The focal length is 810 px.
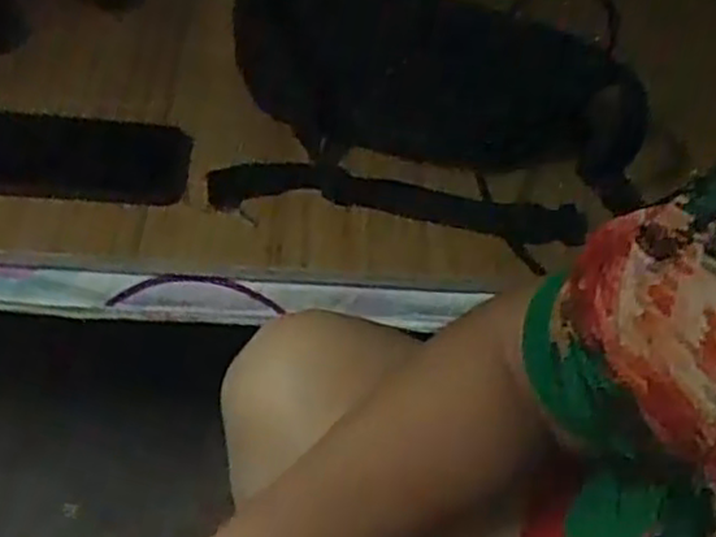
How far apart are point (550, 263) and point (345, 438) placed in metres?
0.275

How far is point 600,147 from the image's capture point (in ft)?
2.222

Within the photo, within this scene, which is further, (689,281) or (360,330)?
(360,330)

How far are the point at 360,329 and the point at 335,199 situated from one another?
14.5cm

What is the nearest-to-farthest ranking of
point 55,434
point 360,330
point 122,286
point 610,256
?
point 610,256 → point 360,330 → point 122,286 → point 55,434

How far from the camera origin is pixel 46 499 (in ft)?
2.817

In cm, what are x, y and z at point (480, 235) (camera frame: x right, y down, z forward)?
(9.1, -2.4, 60.0)

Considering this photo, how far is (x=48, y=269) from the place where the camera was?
0.561 metres

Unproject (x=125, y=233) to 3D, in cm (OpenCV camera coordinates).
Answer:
(-17.1, -2.5, 59.4)

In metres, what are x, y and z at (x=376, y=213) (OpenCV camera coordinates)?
(0.014, -0.040, 0.604)

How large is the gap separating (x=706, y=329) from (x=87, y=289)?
0.416 m

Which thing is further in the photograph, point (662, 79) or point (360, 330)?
point (662, 79)

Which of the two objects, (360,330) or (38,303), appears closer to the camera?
(360,330)

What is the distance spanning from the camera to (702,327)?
29.9 cm

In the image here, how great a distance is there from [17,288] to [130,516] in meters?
0.390

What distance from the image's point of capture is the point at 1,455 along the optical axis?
2.882 ft

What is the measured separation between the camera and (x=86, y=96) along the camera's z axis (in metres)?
0.752

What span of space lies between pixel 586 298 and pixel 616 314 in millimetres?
21

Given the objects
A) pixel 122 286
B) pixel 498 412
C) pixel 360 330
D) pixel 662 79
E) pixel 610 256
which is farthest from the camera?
pixel 662 79

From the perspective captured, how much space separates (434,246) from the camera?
59.8 centimetres

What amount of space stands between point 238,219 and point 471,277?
0.177 metres

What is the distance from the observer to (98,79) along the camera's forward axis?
0.750 metres

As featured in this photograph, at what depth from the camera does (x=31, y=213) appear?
23.18 inches
